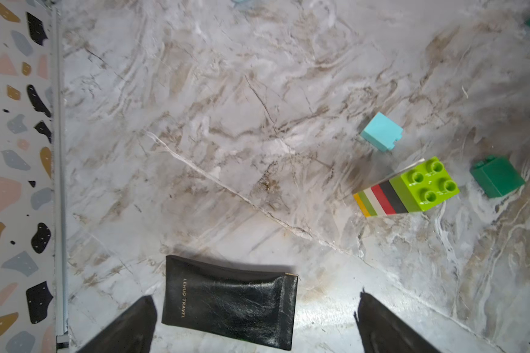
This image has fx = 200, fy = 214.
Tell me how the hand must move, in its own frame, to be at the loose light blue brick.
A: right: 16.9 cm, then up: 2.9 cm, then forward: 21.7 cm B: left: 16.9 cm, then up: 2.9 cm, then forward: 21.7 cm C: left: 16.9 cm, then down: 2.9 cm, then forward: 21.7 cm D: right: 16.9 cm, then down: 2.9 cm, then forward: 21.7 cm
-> A
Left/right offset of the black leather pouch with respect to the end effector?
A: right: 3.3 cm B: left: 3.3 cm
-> B
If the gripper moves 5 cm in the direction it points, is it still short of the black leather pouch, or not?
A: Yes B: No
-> A
